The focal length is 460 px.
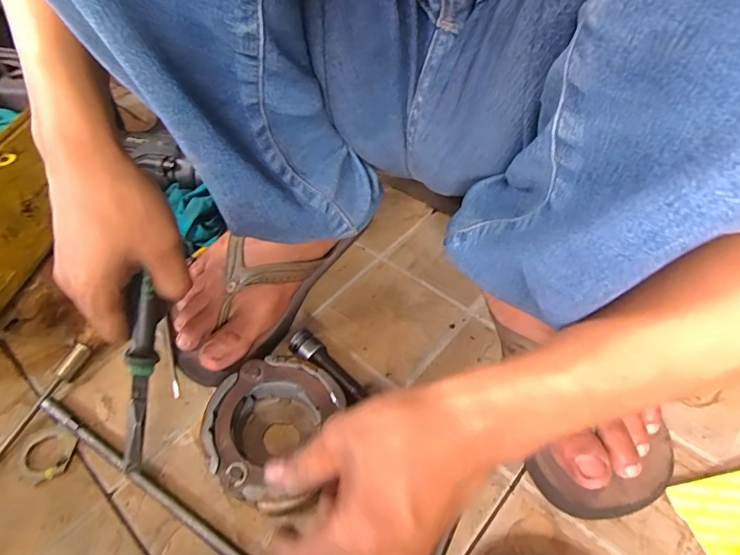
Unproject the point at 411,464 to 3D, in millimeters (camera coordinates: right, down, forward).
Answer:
(20, 93, 231)

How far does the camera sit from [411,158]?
1.197 ft

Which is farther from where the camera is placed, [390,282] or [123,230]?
[390,282]

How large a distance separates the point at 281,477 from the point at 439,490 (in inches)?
3.76

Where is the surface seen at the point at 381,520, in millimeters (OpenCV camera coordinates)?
(5, 118, 223)

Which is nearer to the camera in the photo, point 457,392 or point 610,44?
point 610,44

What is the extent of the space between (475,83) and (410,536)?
24.0 centimetres

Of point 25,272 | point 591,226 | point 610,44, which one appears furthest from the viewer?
point 25,272

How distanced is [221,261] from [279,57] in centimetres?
21.1

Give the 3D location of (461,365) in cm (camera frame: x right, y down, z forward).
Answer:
(7.3, 7.1, 38.3)

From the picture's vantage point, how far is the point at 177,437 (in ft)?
1.09

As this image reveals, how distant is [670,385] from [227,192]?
0.24 m

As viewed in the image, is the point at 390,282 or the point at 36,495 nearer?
the point at 36,495

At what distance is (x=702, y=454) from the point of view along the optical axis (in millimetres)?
346

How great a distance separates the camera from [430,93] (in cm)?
30.4

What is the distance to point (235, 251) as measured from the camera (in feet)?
1.29

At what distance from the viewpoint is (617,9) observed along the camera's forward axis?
0.391ft

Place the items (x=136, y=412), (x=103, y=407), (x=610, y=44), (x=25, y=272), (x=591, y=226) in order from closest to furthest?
1. (x=610, y=44)
2. (x=591, y=226)
3. (x=136, y=412)
4. (x=103, y=407)
5. (x=25, y=272)

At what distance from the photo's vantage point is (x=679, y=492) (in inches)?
12.84

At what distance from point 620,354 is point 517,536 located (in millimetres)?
157

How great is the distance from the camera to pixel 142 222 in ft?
0.85

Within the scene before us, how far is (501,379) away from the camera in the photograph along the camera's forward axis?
23.6cm
